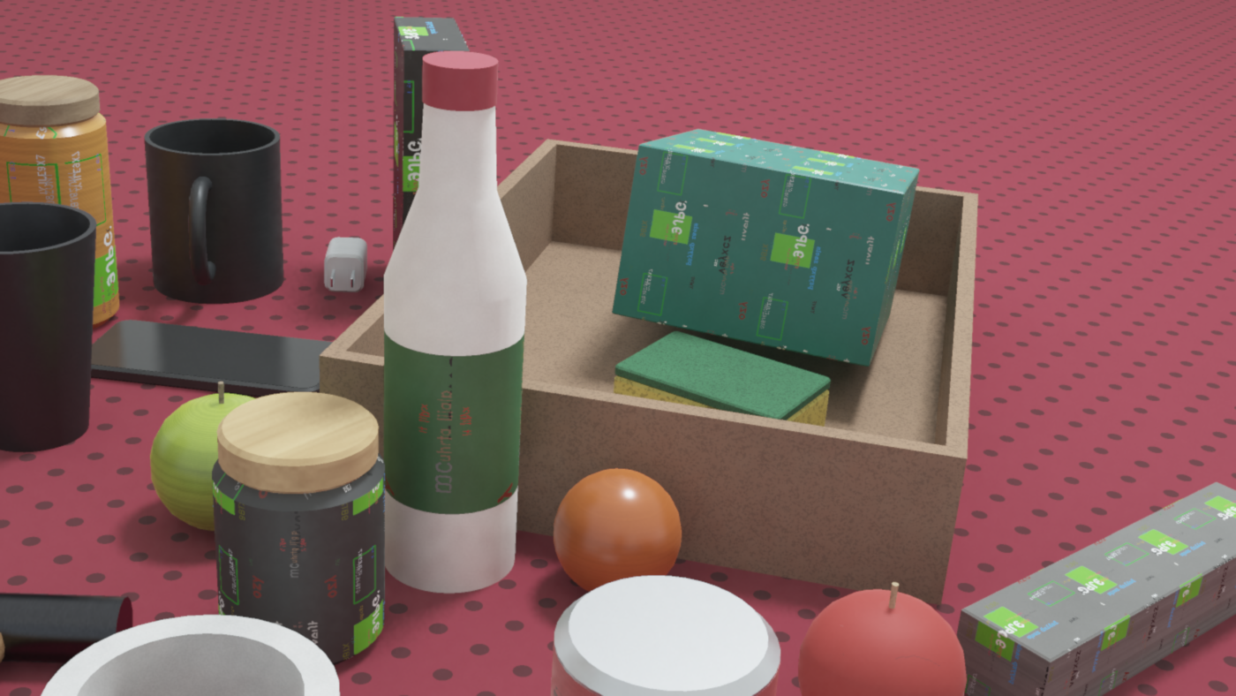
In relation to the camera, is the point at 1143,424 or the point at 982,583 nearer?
the point at 982,583

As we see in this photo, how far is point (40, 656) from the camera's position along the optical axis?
1.947 ft

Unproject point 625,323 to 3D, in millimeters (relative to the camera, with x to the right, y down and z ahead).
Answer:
(5, -15, 955)

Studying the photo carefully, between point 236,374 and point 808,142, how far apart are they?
697mm

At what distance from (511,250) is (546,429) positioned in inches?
4.11

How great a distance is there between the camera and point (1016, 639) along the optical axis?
0.597 metres

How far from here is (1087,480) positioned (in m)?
0.806

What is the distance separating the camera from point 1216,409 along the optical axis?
900mm

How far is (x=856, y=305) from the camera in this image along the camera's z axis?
0.829 metres

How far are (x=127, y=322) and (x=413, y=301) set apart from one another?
1.136 ft

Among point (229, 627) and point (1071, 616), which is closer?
point (229, 627)

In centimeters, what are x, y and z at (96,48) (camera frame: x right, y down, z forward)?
(-53.1, -30.5, 153.7)

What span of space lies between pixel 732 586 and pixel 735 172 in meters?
0.251

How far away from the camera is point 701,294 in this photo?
849mm

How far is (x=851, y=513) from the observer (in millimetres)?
677

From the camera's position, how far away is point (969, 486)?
79.1 cm

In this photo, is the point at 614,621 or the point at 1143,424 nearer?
the point at 614,621

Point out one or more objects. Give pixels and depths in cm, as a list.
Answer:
- bottle (454, 348): 62.0 cm
- ball (616, 529): 64.1 cm
